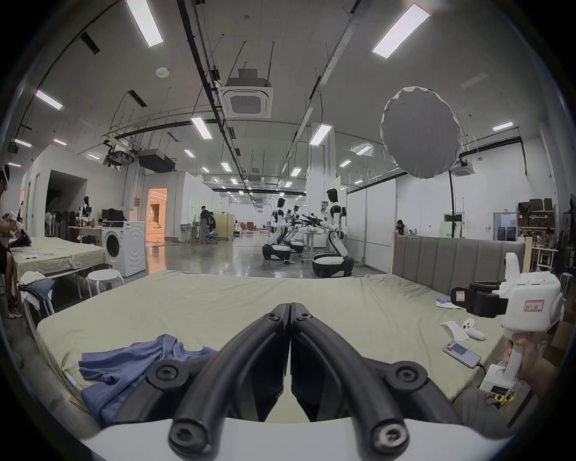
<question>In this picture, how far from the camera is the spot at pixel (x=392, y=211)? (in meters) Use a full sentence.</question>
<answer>The spot at pixel (x=392, y=211) has a depth from the camera of 2.713 m.</answer>
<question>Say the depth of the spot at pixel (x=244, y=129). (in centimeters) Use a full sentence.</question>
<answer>Relative to the camera, the spot at pixel (x=244, y=129) sits at a depth of 677.7 cm.</answer>
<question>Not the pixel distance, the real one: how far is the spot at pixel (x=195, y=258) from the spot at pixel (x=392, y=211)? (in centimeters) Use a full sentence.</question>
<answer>distance from the spot at pixel (x=195, y=258) to the spot at pixel (x=392, y=211) is roughly 454.0 cm</answer>
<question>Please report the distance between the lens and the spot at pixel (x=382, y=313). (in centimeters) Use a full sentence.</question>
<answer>The spot at pixel (x=382, y=313) is at a depth of 64.9 cm.</answer>
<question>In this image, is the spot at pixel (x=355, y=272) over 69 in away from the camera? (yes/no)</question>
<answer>yes</answer>
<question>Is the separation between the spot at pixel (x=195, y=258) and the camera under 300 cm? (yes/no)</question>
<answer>no</answer>
